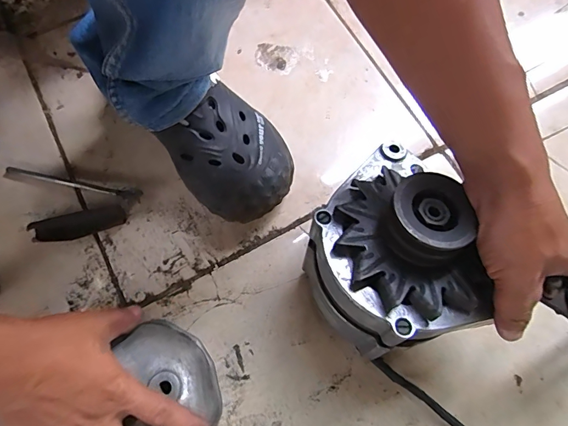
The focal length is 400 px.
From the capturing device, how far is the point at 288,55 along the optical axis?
1.715 ft

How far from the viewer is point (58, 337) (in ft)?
0.855

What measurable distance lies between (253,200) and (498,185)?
0.232 m

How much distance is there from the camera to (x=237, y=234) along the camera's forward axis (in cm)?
44.8

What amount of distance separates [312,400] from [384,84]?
381 mm

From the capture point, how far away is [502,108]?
0.233m

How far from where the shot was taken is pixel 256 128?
0.439 m

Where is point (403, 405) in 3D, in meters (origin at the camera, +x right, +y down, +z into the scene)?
(0.114, 0.185, 0.381)

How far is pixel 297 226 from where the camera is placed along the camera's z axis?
448 mm

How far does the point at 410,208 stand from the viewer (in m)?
0.277

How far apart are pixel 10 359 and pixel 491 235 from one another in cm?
30.9

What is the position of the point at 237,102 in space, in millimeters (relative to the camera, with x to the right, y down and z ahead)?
(-52, -125, 451)

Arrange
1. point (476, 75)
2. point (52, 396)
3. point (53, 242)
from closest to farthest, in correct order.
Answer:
point (476, 75) → point (52, 396) → point (53, 242)

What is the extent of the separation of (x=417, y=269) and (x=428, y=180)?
0.213 feet

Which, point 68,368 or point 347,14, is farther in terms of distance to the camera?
point 347,14

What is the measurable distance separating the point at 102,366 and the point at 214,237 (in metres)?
0.192

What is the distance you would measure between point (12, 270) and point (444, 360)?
47.1 cm

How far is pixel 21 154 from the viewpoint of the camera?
0.477m

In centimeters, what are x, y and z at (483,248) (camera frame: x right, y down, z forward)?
(13.5, 2.4, 27.0)

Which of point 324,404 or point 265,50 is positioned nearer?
point 324,404

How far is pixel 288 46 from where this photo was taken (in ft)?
1.728

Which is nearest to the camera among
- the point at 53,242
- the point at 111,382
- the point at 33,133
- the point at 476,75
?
the point at 476,75

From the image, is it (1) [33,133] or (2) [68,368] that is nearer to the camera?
(2) [68,368]
